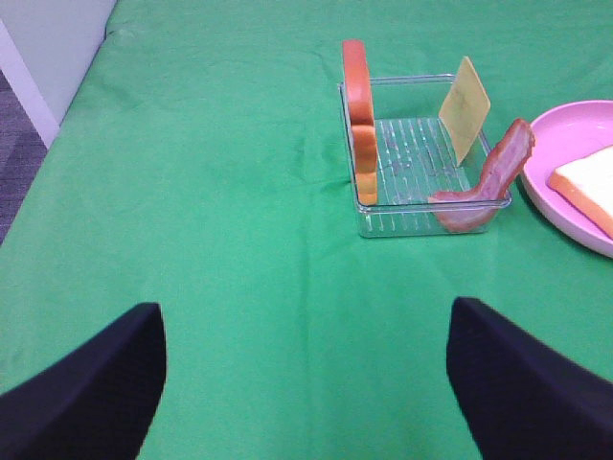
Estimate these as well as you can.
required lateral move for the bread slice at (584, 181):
Right
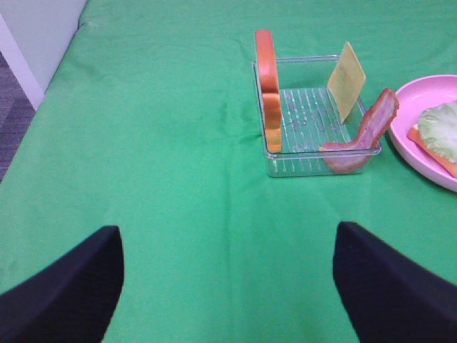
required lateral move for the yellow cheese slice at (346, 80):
Right
